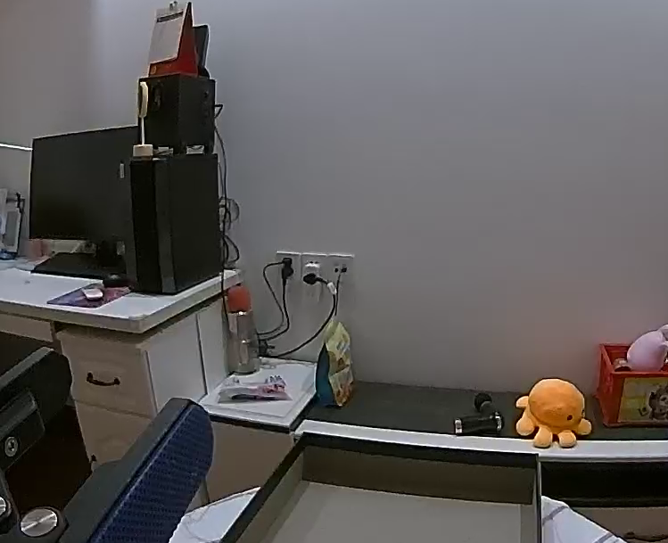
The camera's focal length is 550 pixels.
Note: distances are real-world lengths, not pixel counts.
the spot at pixel 49,207–the spot at pixel 360,86 distance: 4ft.
estimated depth of the spot at pixel 649,380: 4ft.
range to the spot at pixel 404,437: 4ft.
measured distance the spot at pixel 249,160 to the spot at pixel 404,437: 3ft.
spatial distance the spot at pixel 646,356 to the spot at pixel 449,321: 2ft.
the spot at pixel 360,86 camera distance: 5ft.
